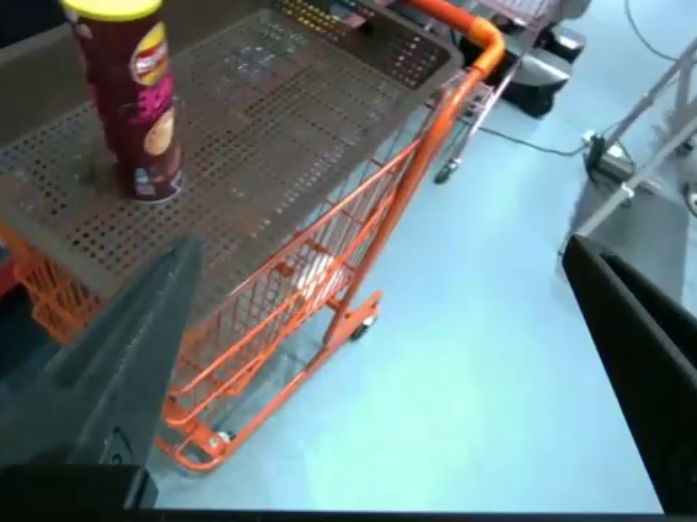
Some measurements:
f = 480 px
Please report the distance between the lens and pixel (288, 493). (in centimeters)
103.5

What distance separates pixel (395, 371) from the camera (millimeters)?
1258

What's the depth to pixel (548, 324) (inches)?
58.0

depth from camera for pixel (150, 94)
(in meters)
0.392

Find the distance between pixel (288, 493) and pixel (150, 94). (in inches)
35.7

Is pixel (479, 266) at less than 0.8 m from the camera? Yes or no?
no

